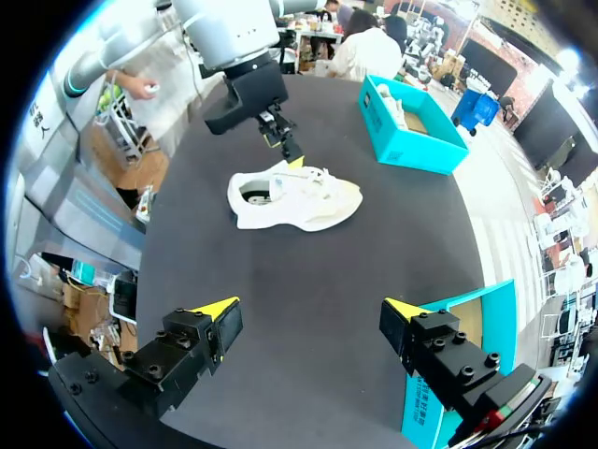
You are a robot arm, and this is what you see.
Query: What's the camera depth reading for the surface at 314,195 (centimeters)?
Result: 36.4 centimetres
Query: What's the depth to the surface at 346,67 (centimeters)?
Result: 90.0 centimetres
Query: How far back from the lens is the surface at 175,217 (centimeters)?
Result: 41.2 centimetres
